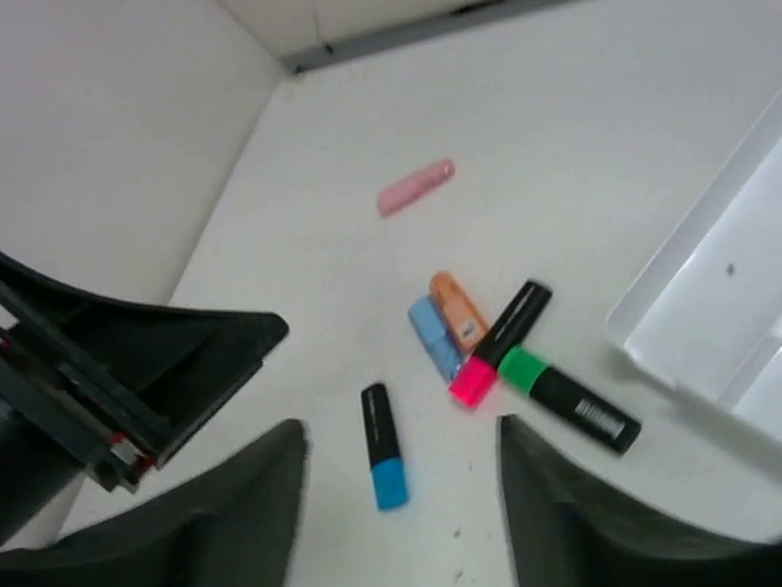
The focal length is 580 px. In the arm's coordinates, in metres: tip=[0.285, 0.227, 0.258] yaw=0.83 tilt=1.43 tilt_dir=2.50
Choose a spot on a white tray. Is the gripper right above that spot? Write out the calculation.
White tray: pixel (755, 313)
Where the gripper would land: (653, 565)
Error right in the picture ≈ 0.088 m
Error up in the picture ≈ 0.132 m
Picture right, in the arm's axes = (cos(yaw), sin(yaw)) = (cos(0.83), sin(0.83)) = (0.675, 0.738)
Picture up, in the arm's axes = (-sin(yaw), cos(yaw)) = (-0.738, 0.675)
Move = error right × picture right + error up × picture up = 0.088 × (0.675, 0.738) + 0.132 × (-0.738, 0.675) = (-0.038, 0.154) m
Target = tip + move = (0.285, 0.227) + (-0.038, 0.154) = (0.247, 0.381) m
Length of the move = √((-0.038)² + 0.154²) = 0.159 m
Lined up (within 0.02 m)? 0.159 ≥ 0.02, so no
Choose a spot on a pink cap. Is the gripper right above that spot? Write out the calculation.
Pink cap: pixel (475, 377)
Where the gripper would land: (653, 565)
Error right in the picture ≈ -0.094 m
Error up in the picture ≈ 0.137 m
Picture right, in the arm's axes = (cos(yaw), sin(yaw)) = (cos(0.83), sin(0.83)) = (0.675, 0.738)
Picture up, in the arm's axes = (-sin(yaw), cos(yaw)) = (-0.738, 0.675)
Move = error right × picture right + error up × picture up = -0.094 × (0.675, 0.738) + 0.137 × (-0.738, 0.675) = (-0.165, 0.023) m
Target = tip + move = (0.285, 0.227) + (-0.165, 0.023) = (0.120, 0.250) m
Length of the move = √((-0.165)² + 0.023²) = 0.167 m
Lined up (within 0.02 m)? 0.167 ≥ 0.02, so no
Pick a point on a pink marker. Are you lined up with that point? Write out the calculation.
Pink marker: pixel (424, 181)
Where the gripper would land: (653, 565)
Error right in the picture ≈ -0.133 m
Error up in the picture ≈ 0.356 m
Picture right, in the arm's axes = (cos(yaw), sin(yaw)) = (cos(0.83), sin(0.83)) = (0.675, 0.738)
Picture up, in the arm's axes = (-sin(yaw), cos(yaw)) = (-0.738, 0.675)
Move = error right × picture right + error up × picture up = -0.133 × (0.675, 0.738) + 0.356 × (-0.738, 0.675) = (-0.353, 0.142) m
Target = tip + move = (0.285, 0.227) + (-0.353, 0.142) = (-0.068, 0.369) m
Length of the move = √((-0.353)² + 0.142²) = 0.380 m
Lined up (within 0.02 m)? 0.380 ≥ 0.02, so no
